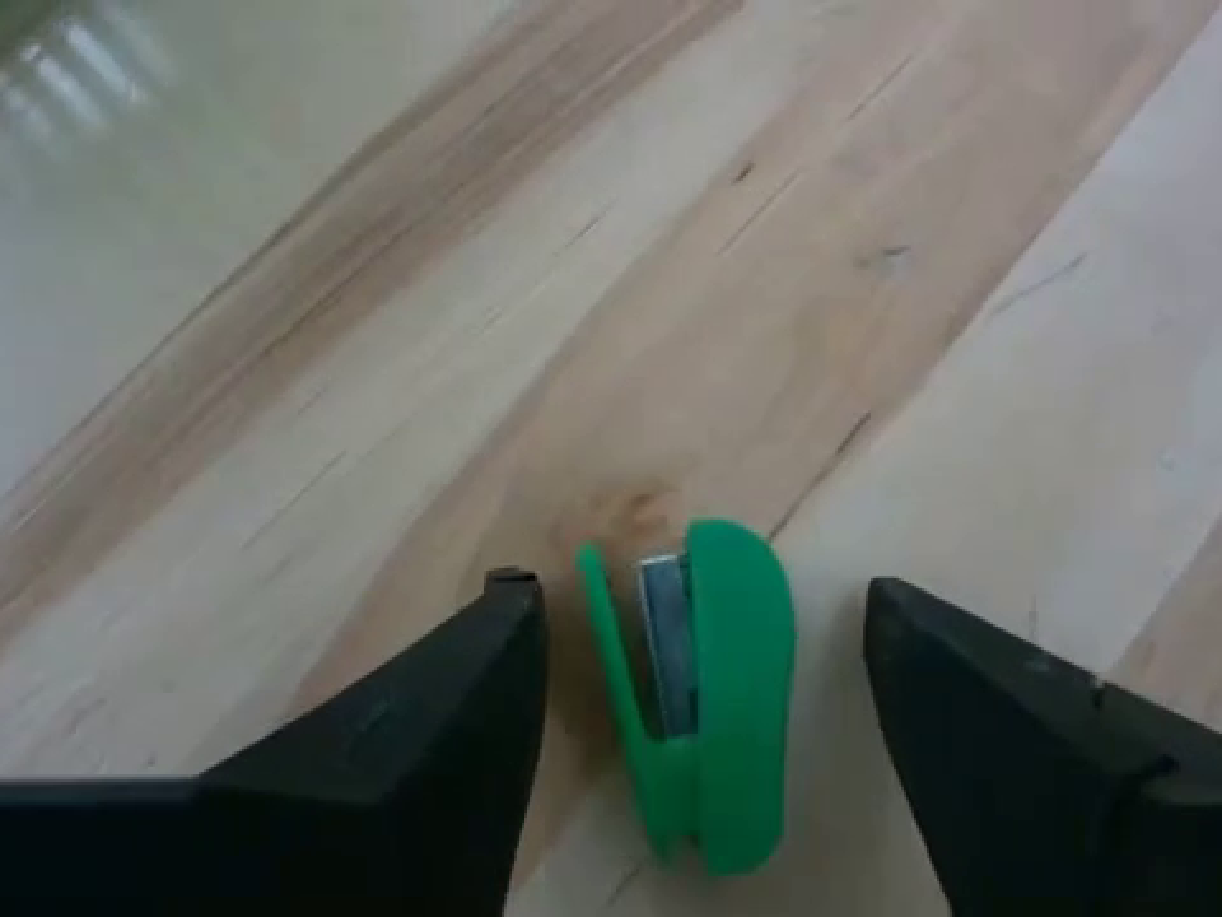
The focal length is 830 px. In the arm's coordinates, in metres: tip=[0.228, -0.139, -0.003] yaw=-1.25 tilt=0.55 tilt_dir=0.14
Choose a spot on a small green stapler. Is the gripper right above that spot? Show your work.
Small green stapler: pixel (703, 689)
Going straight down, the gripper lands at: (709, 610)
Error right in the image ≈ -0.002 m
Error up in the image ≈ -0.010 m
Image right, in the arm's axes = (cos(yaw), sin(yaw)) = (cos(-1.25), sin(-1.25)) = (0.315, -0.949)
Image up, in the arm's axes = (-sin(yaw), cos(yaw)) = (0.949, 0.315)
Move = error right × image right + error up × image up = -0.002 × (0.315, -0.949) + (-0.010) × (0.949, 0.315) = (-0.010, -0.001) m
Goal = tip + move = (0.228, -0.139) + (-0.010, -0.001) = (0.218, -0.140) m
Distance to move = √((-0.010)² + (-0.001)²) = 0.010 m
Lined up (within 0.02 m)? 0.010 < 0.02, so yes
